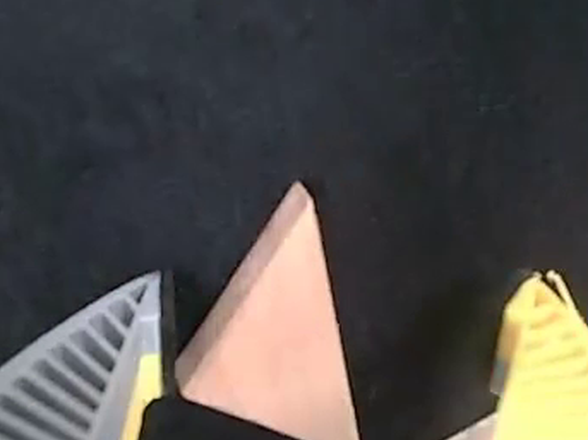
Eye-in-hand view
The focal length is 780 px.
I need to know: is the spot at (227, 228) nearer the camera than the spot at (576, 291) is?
Yes
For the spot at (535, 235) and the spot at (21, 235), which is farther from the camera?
The spot at (535, 235)
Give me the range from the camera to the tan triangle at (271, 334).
~121 mm
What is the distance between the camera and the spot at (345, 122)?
~114 mm
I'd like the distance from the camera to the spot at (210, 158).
~109 mm
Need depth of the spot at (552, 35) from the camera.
~118 mm
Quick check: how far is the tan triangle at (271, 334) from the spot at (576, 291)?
~54 mm
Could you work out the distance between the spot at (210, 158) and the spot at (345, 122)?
~20 mm
